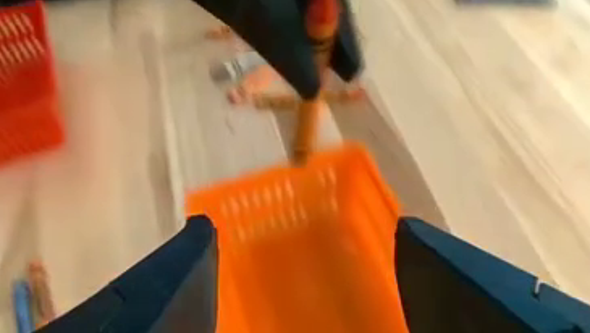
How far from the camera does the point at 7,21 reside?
1.479ft

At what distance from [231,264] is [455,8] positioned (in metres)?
0.327

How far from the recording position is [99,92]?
17.69 inches

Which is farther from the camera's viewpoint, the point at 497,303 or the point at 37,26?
the point at 37,26

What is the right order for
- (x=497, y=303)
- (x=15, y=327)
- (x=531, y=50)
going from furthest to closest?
(x=531, y=50), (x=15, y=327), (x=497, y=303)

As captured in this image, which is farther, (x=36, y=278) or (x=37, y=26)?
(x=37, y=26)

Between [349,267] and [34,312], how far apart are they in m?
0.200

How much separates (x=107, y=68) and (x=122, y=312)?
446 mm

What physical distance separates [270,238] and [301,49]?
0.205 m

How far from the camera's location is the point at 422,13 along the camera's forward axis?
1.620 ft

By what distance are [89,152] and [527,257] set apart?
1.056 feet

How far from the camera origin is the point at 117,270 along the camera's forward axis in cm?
34.0

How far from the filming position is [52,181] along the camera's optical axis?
1.275ft

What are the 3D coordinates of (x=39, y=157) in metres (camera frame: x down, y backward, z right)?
(-0.007, -0.404, -0.203)

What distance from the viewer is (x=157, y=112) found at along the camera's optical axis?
1.411 ft

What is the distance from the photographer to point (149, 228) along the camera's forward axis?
359 millimetres

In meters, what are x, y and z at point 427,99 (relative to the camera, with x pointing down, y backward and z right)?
(-0.054, -0.424, 0.105)

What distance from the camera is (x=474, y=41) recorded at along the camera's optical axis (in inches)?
18.36

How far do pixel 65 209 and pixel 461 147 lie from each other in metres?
0.292

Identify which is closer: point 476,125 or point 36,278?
point 36,278

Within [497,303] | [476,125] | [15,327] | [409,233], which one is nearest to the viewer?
[497,303]

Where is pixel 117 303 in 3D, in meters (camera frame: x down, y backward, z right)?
(0.018, -0.067, -0.023)

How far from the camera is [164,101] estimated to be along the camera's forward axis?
438mm
